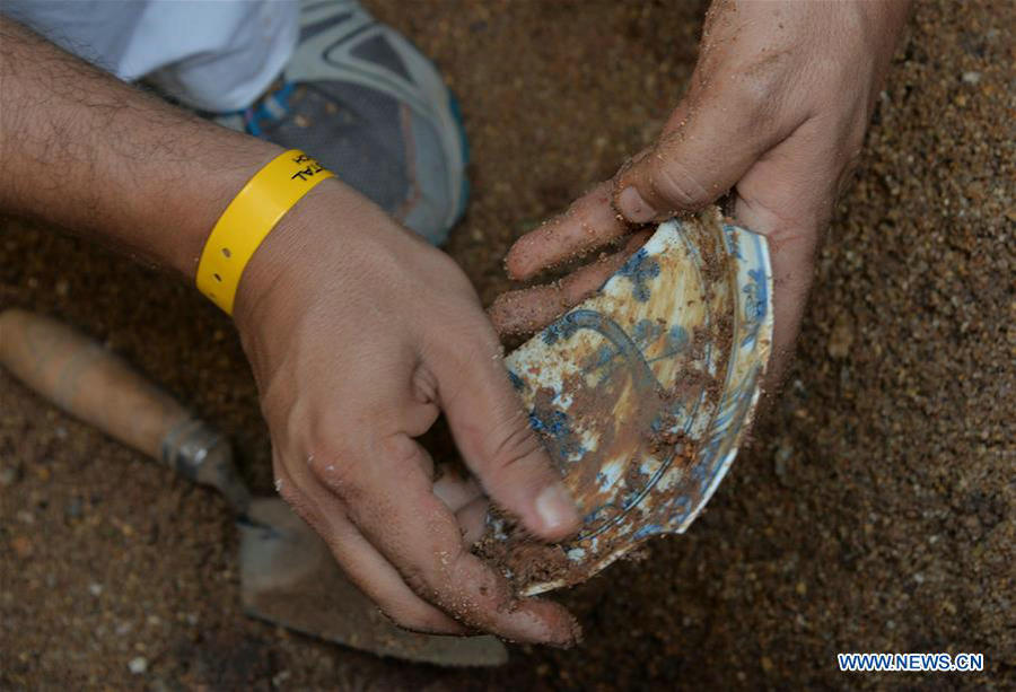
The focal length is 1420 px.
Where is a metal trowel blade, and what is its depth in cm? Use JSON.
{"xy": [329, 595], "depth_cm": 62.1}
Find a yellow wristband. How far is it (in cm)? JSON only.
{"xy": [253, 221], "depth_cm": 44.9}
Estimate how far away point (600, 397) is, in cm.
47.4
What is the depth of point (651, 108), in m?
0.674
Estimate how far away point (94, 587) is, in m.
0.638
